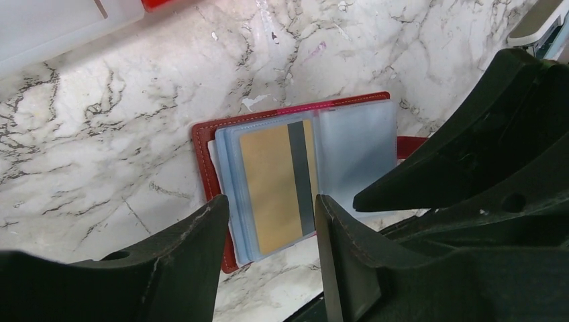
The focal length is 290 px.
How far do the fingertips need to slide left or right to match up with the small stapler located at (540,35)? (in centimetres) right: 27.0
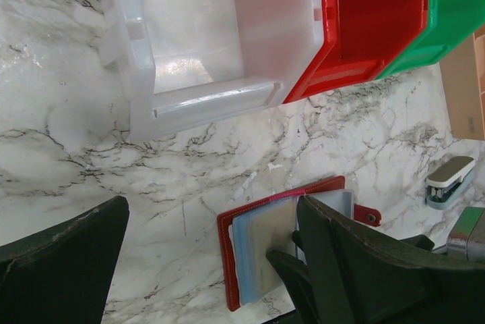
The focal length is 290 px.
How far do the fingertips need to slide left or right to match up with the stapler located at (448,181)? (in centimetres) right: 33.5
